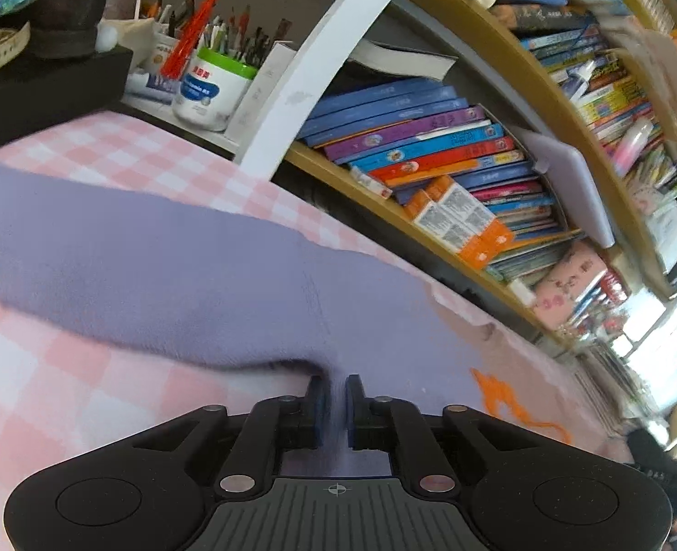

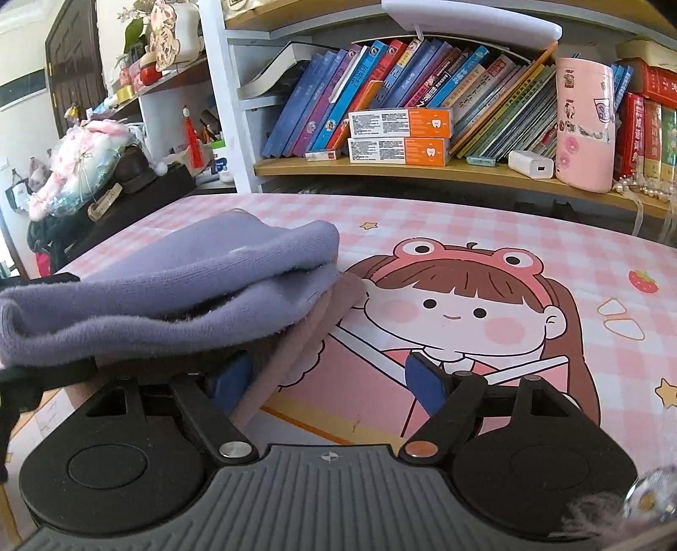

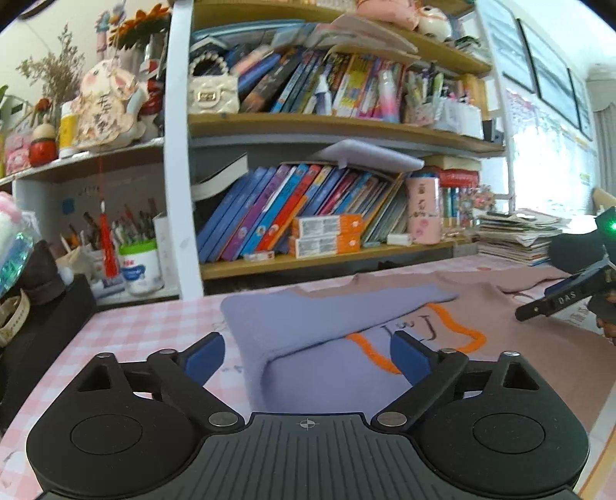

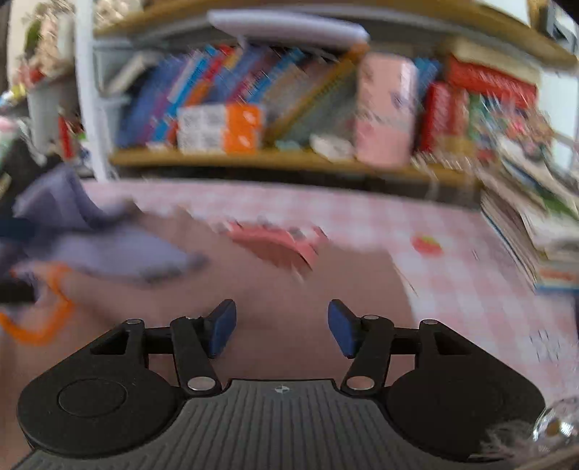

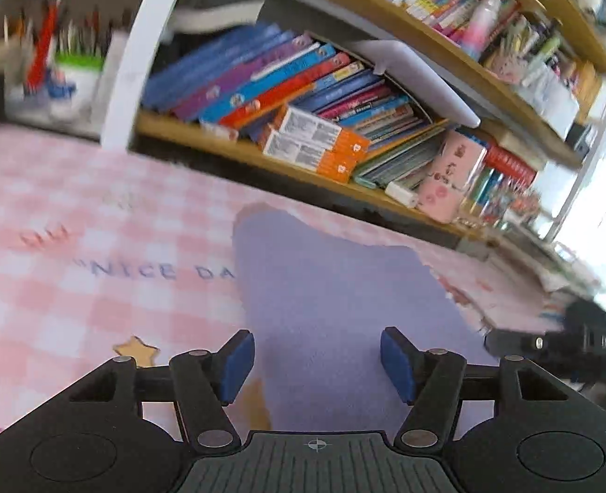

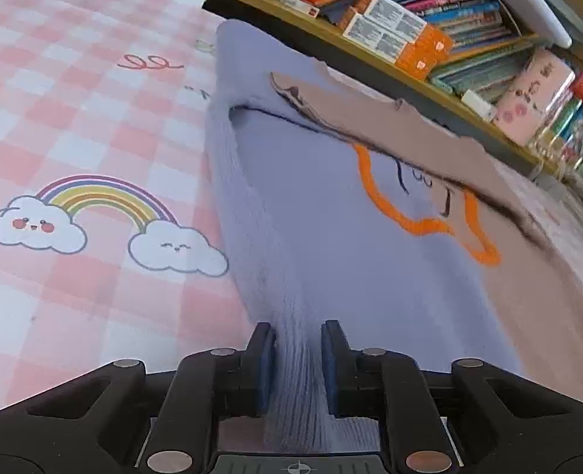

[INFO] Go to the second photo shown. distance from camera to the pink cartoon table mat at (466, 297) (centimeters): 21.6
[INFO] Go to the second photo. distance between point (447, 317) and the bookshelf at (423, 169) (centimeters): 26.5
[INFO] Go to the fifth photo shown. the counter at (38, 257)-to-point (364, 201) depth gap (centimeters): 36.8
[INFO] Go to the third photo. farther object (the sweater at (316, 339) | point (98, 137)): point (98, 137)
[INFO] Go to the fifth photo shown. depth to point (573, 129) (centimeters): 59.4
